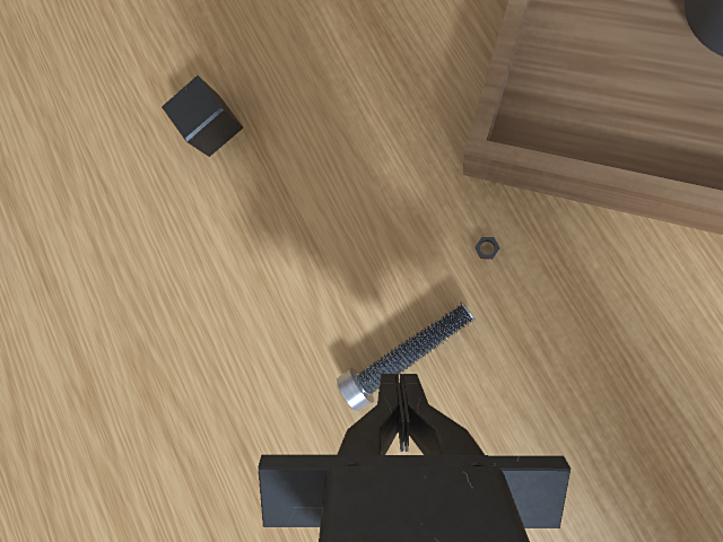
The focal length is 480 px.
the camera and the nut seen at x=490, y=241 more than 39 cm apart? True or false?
False

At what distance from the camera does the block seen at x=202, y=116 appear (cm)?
About 23.3 cm

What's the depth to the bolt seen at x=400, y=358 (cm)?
About 21.3 cm

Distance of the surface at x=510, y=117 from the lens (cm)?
About 22.5 cm

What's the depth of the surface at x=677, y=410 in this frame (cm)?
About 20.1 cm

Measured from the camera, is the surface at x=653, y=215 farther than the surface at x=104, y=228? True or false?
False

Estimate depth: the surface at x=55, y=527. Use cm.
About 25.4 cm

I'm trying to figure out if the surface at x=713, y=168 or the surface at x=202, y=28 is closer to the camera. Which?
The surface at x=713, y=168

